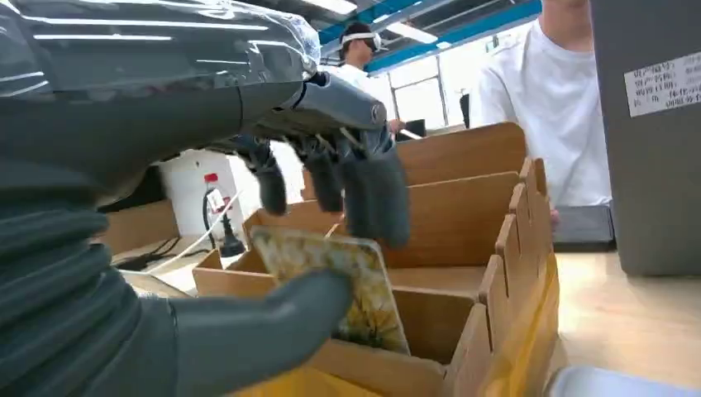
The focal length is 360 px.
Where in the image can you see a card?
(374, 299)

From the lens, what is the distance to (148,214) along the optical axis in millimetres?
953

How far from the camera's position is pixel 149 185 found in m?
0.98

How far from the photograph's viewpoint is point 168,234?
3.227 ft
